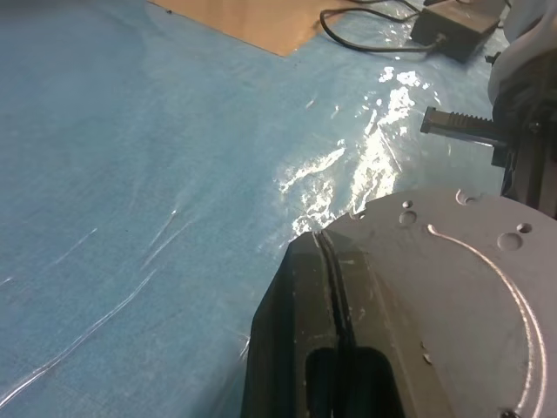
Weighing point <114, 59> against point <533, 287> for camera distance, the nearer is point <533, 287>.
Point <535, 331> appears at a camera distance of 7.6cm.
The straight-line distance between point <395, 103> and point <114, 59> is 26.4cm.
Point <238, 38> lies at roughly 36.1cm from the camera.
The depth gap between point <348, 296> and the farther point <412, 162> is 21.4cm.
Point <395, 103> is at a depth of 34.9cm.
